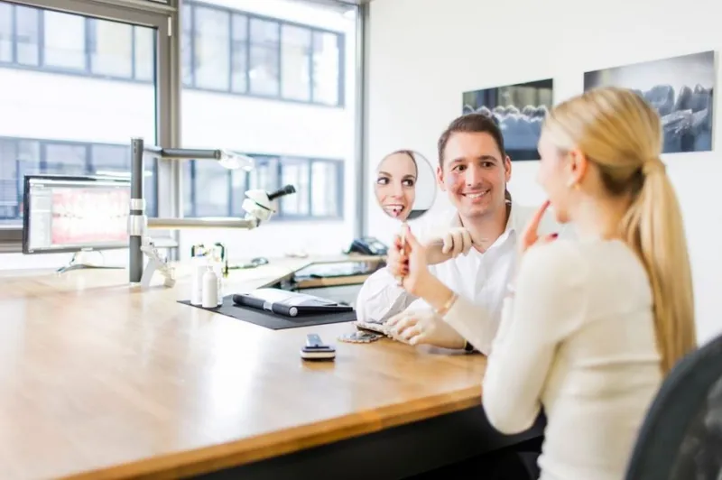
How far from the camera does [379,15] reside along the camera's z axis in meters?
4.39

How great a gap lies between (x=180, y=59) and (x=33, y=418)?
3113 millimetres

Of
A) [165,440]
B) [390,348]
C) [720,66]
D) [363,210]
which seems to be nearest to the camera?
[165,440]

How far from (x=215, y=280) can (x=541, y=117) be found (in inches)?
76.6

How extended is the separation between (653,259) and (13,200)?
10.5ft

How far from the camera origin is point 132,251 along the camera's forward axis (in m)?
2.64

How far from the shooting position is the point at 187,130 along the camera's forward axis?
3910 millimetres

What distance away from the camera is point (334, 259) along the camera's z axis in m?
3.82

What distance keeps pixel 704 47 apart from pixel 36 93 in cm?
319

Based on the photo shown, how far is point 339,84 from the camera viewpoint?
15.6ft

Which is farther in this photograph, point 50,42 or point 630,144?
point 50,42

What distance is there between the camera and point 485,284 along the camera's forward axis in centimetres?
171

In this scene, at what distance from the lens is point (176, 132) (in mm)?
3756

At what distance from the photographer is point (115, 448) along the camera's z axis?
0.90 metres

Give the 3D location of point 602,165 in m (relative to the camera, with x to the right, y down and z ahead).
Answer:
(0.39, -0.12, 1.05)

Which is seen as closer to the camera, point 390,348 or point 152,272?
point 390,348

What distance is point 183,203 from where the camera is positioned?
12.7 ft

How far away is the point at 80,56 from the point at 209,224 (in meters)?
1.64

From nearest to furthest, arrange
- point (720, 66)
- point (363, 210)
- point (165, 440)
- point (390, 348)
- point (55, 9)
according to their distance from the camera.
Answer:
point (165, 440), point (390, 348), point (720, 66), point (55, 9), point (363, 210)

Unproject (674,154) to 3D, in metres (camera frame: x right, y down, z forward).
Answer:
(1.31, -0.36, 2.71)

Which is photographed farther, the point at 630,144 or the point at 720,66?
the point at 720,66

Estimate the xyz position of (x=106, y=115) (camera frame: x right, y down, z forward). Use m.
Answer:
(-1.43, -0.70, 3.63)

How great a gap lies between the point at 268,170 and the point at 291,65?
78 cm
